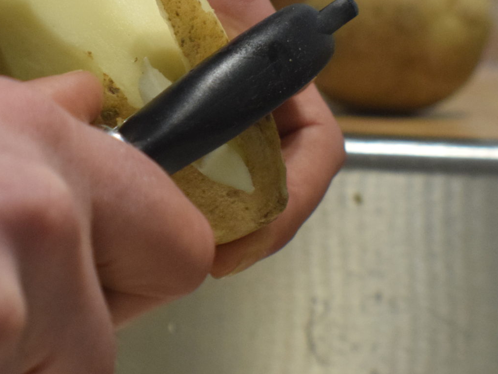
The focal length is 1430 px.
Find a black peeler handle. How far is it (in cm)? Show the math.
Location: (239, 83)
Edge pixels: (139, 149), (356, 4)
Size in the image = √((356 - 139)² + (149 - 4)²) = 261 px
Real size ≈ 6.7 cm
Depth = focal length · real size / size in the image = 1430 · 6.7 / 261 = 36.7 cm
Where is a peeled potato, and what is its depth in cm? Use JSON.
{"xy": [111, 46], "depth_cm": 38.2}
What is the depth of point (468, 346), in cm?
51.1
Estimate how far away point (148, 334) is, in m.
0.51
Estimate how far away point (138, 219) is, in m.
0.34
